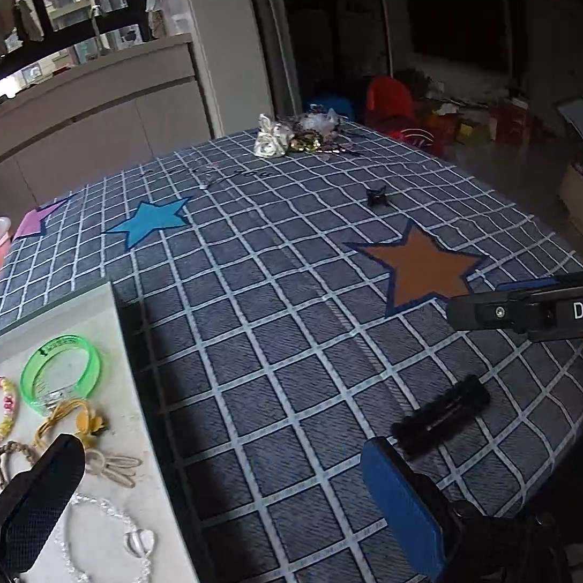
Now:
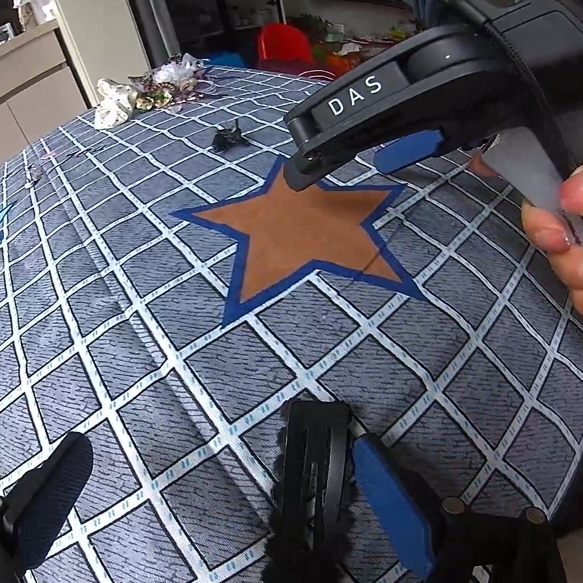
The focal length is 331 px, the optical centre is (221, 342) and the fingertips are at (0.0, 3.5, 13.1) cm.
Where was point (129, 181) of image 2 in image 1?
[304, 211]
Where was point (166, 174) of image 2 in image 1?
[333, 213]
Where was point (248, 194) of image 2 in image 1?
[393, 242]
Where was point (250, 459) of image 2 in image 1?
[402, 384]
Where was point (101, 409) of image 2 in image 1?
[310, 348]
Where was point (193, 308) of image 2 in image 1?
[367, 304]
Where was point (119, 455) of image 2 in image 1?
[324, 374]
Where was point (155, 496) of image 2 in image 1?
[349, 399]
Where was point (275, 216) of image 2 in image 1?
[410, 260]
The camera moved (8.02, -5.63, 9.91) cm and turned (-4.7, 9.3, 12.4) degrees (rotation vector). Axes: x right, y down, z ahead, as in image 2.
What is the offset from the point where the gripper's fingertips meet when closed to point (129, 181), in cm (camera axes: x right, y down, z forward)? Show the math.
In image 1: (304, 211)
Lens distortion: too large to triangulate
Estimated depth ≈ 25.3 cm
Right of the camera ≈ -7.8 cm
Down from the camera ≈ -13.8 cm
Offset = (right, down, depth) - fingertips = (-7.8, -13.8, 25.3) - (0.0, 3.5, 13.1) = (-7.8, -17.3, 12.2) cm
Would the fingertips close on that exact spot? no
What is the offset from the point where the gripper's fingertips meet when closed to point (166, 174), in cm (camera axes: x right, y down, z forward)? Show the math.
In image 1: (333, 213)
Lens distortion: too large to triangulate
Estimated depth ≈ 24.6 cm
Right of the camera ≈ -4.5 cm
Down from the camera ≈ -13.9 cm
Offset = (right, down, depth) - fingertips = (-4.5, -13.9, 24.6) - (0.0, 3.5, 13.1) = (-4.5, -17.4, 11.5) cm
Would the fingertips close on that exact spot? no
